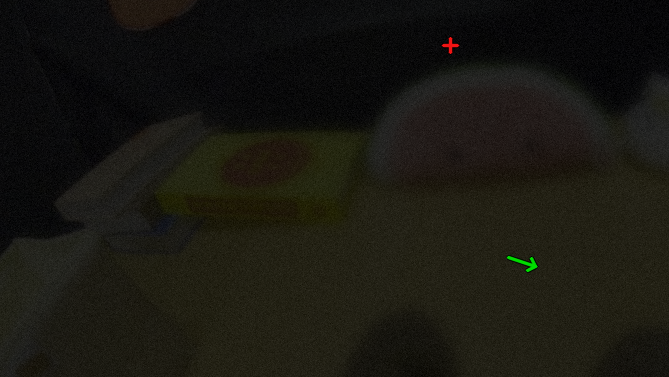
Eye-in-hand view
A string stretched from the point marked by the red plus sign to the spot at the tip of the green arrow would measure 52.7 centimetres.
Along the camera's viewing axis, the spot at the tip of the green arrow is 33.0 centimetres out.
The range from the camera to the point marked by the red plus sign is 68.1 centimetres.
